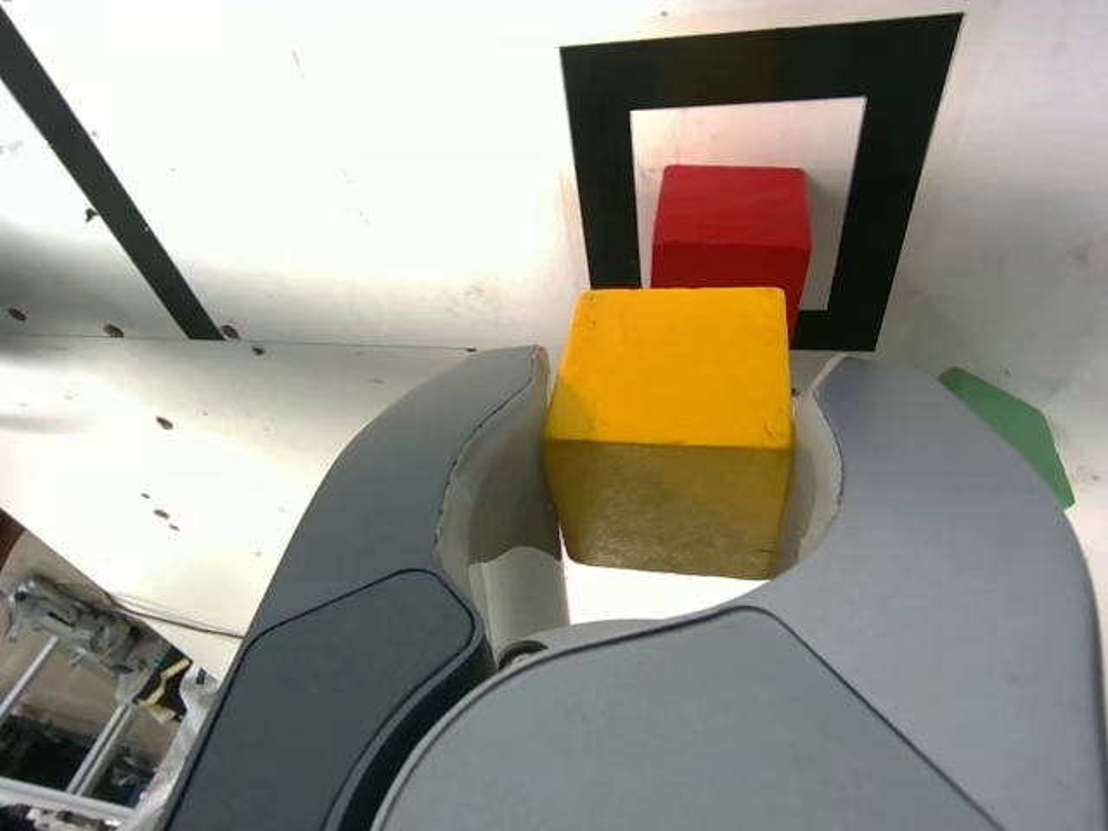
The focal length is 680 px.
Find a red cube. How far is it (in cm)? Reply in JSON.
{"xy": [733, 225], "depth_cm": 17.5}
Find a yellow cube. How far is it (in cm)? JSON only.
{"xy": [667, 442], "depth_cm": 10.0}
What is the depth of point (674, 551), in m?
0.117
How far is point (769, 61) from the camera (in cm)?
17.2
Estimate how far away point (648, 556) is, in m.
0.120
